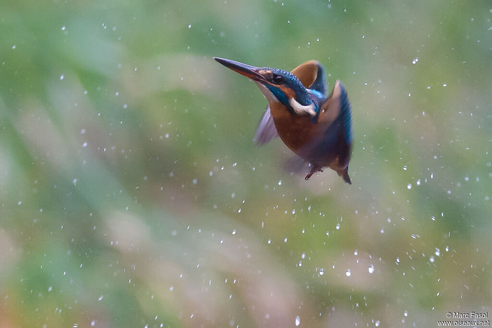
What's the minimum gripper opening that fits around the hovering kingfisher at [304, 114]? Use centimetres. Looks like 7.1 cm.
